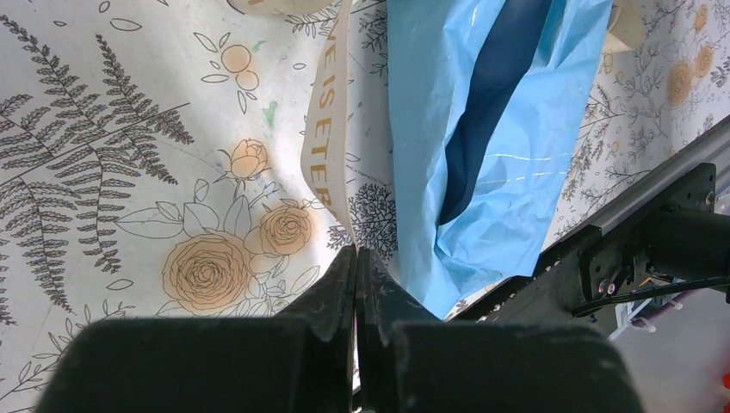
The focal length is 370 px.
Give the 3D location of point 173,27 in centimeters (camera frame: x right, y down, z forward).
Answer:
(-7.8, -7.4, 14.8)

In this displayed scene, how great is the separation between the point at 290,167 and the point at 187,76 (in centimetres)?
5.9

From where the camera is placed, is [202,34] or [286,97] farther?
[286,97]

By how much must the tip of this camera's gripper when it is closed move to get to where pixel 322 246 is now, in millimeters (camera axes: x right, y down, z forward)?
(-22, 1, 49)

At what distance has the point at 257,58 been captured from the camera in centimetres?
16.4

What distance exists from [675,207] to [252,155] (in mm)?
367

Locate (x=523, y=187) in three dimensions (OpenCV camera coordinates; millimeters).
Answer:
(86, -13, 203)

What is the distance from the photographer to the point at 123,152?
0.488 feet

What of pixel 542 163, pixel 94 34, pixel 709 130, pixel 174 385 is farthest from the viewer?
pixel 709 130

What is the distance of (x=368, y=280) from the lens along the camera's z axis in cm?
10.4

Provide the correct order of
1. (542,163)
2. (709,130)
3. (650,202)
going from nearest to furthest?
(542,163) → (650,202) → (709,130)

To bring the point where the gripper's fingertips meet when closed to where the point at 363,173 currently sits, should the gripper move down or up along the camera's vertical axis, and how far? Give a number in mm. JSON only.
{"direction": "up", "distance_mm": 39}

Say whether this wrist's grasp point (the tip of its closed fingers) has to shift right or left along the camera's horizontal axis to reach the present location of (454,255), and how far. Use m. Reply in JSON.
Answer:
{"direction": "right", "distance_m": 0.048}

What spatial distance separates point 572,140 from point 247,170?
0.177 meters

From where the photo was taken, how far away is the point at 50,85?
0.134 meters

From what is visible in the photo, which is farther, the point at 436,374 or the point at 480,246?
the point at 480,246

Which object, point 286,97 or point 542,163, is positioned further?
point 542,163

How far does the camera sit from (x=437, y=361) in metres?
0.031

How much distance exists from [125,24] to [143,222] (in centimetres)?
7.8

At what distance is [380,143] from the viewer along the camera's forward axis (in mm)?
201

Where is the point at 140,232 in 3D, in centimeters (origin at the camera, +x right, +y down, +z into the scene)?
(-9.7, 1.0, 15.8)

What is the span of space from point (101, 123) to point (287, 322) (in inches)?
6.00

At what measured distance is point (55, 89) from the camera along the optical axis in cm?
13.5

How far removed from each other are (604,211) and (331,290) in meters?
0.304

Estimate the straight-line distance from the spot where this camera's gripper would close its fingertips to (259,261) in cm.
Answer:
6.2

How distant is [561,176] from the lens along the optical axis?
0.707 ft

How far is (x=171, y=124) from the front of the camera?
0.155m
